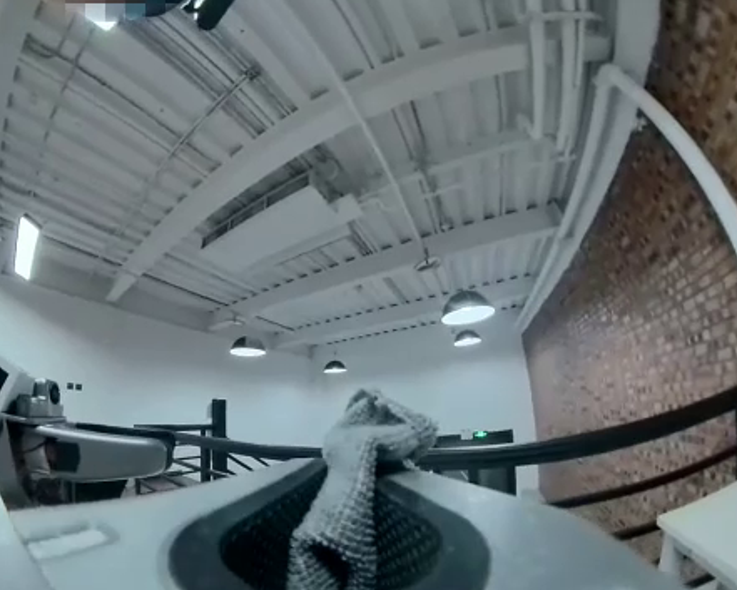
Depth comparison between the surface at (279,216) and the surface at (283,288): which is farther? surface at (283,288)
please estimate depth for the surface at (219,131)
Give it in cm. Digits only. 155
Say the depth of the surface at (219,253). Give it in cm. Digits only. 234
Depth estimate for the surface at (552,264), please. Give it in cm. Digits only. 303
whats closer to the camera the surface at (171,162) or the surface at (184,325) surface at (171,162)
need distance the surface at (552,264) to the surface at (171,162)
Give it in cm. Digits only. 427
